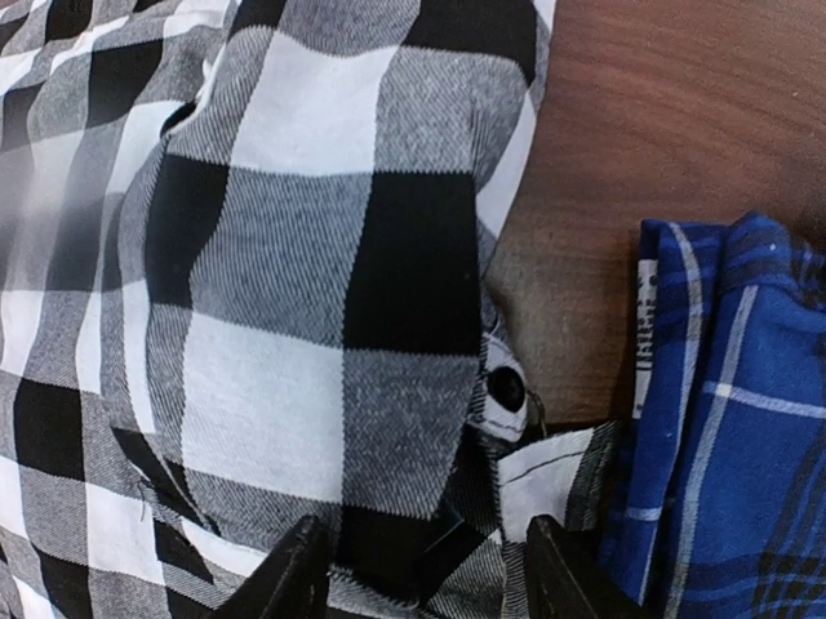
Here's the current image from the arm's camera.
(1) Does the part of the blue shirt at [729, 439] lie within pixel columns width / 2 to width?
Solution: Yes.
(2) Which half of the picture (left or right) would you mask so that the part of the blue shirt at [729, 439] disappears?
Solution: Right.
